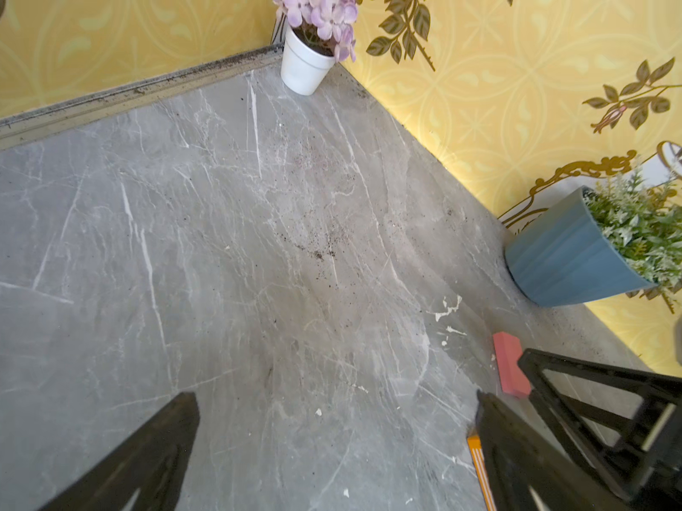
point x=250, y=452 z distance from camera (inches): 7
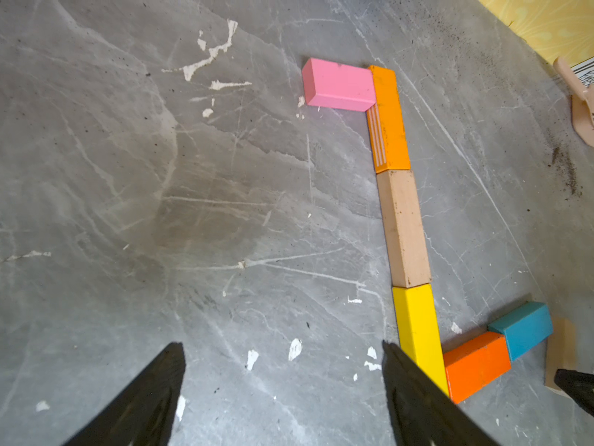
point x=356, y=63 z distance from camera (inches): 9
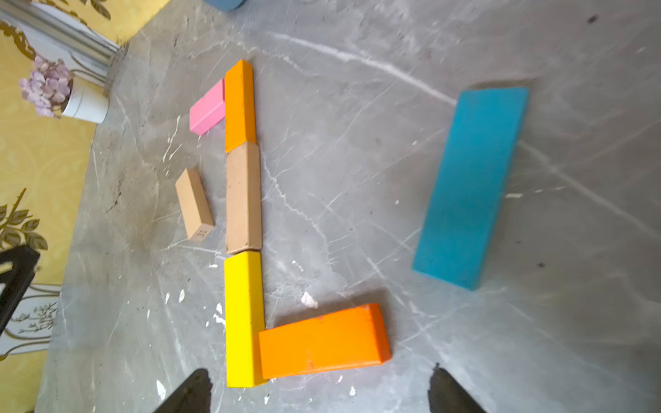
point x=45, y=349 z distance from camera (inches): 20
